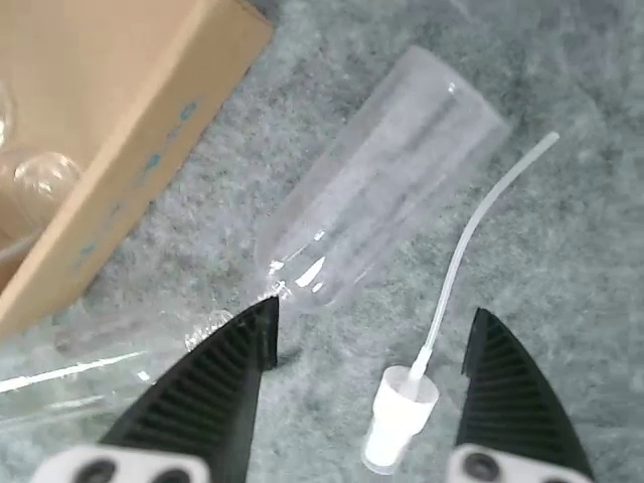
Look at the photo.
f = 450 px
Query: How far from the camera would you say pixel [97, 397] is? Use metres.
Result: Approximately 0.235 m
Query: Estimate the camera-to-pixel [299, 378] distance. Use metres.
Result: Approximately 0.209 m
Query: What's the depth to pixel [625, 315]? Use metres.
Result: Approximately 0.174 m
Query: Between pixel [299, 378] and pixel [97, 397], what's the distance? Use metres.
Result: Approximately 0.111 m
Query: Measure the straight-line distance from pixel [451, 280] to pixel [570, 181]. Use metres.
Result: Approximately 0.056 m
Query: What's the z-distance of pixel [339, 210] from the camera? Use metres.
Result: Approximately 0.186 m
